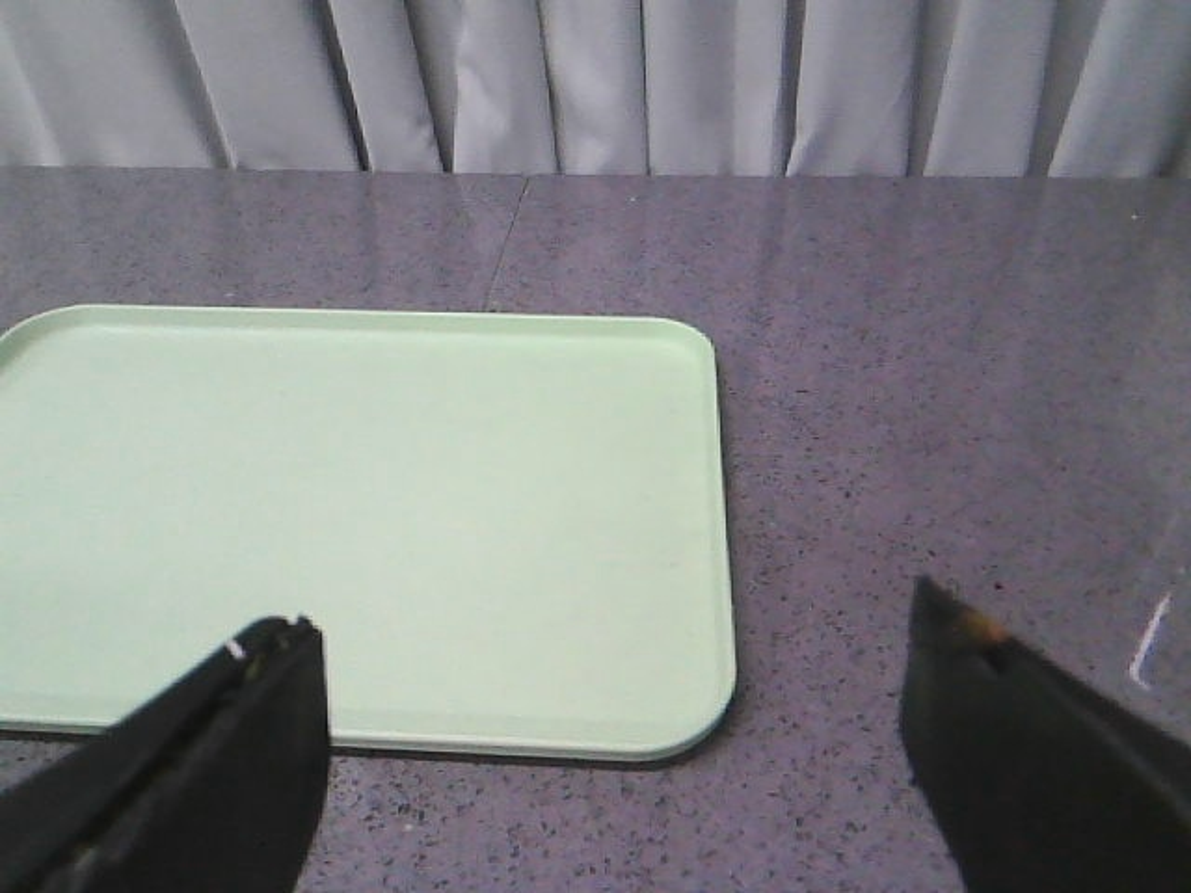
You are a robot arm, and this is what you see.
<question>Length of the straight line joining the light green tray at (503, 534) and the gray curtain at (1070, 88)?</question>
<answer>About 53.7 centimetres.</answer>
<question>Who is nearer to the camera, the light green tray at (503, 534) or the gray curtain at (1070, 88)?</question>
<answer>The light green tray.</answer>
